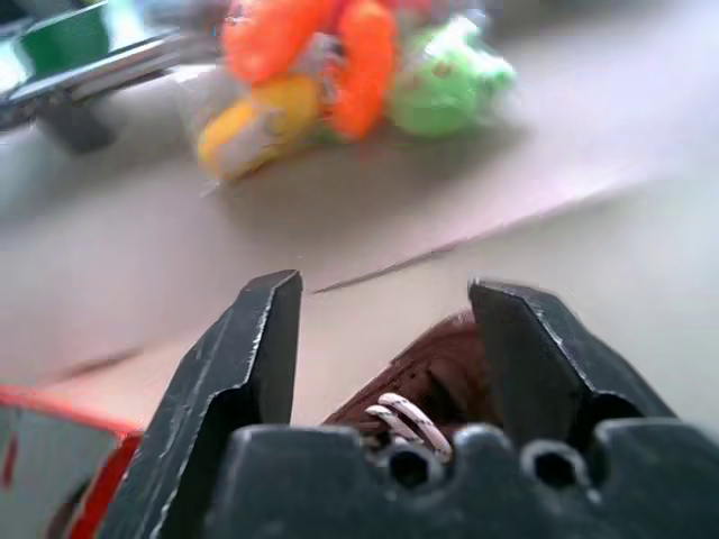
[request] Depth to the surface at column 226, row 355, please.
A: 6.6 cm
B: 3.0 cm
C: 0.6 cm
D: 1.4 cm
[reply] A: 6.6 cm
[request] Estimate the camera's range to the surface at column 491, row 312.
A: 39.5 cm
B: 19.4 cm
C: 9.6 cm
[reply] C: 9.6 cm
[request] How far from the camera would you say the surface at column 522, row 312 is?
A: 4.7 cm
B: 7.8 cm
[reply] B: 7.8 cm
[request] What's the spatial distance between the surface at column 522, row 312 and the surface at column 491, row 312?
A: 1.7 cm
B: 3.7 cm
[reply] A: 1.7 cm
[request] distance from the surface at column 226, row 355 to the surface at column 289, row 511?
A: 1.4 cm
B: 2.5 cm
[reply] B: 2.5 cm
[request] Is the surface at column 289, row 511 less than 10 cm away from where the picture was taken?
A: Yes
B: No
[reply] A: Yes
